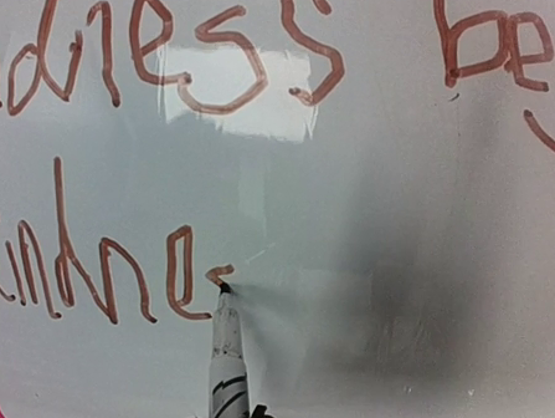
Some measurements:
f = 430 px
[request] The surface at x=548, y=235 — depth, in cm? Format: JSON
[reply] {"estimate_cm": 11.4}
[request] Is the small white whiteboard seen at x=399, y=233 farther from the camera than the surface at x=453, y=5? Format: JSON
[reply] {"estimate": true}
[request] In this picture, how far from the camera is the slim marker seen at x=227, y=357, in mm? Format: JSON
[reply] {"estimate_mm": 106}
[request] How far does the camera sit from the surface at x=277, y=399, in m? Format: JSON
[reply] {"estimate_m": 0.151}
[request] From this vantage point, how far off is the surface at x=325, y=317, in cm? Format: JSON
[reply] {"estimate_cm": 13.5}
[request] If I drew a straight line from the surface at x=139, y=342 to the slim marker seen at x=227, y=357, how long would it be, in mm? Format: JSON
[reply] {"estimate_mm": 62}
